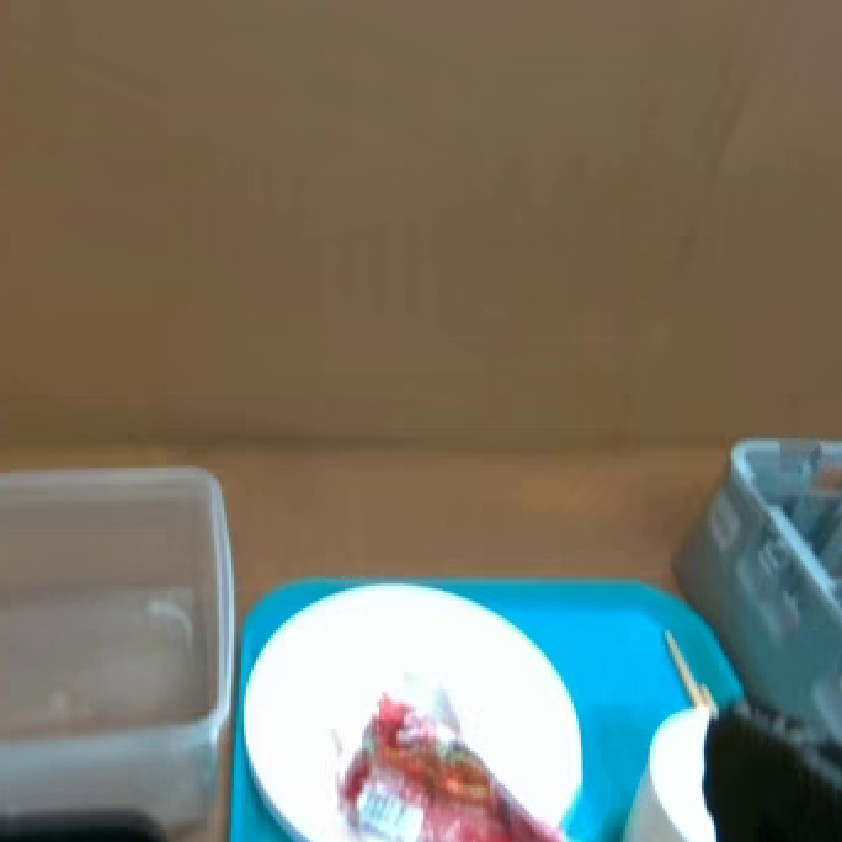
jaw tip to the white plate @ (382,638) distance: 42.0 centimetres
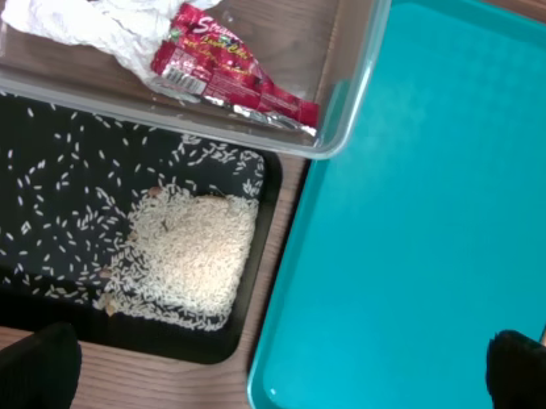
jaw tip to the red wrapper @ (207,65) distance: 27.2 centimetres
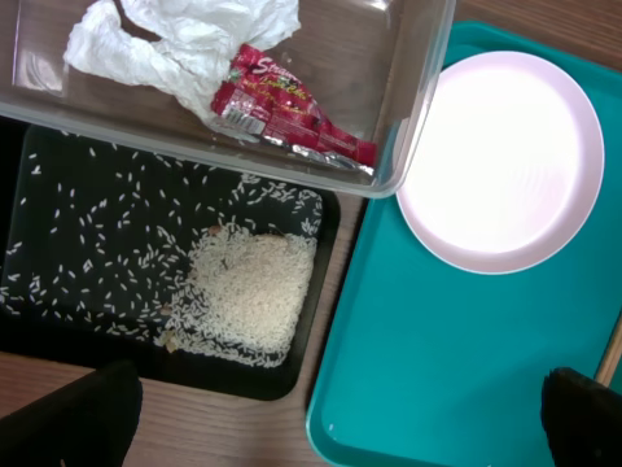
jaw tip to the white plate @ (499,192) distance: 32.2 centimetres
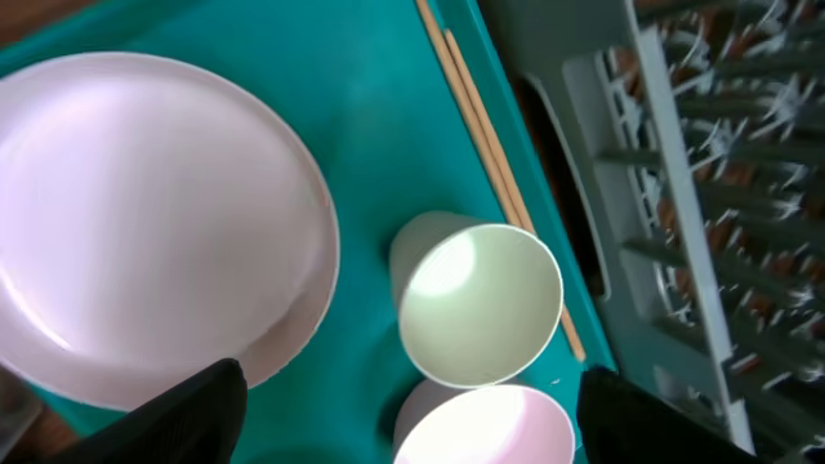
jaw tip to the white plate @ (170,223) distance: 18.5 centimetres
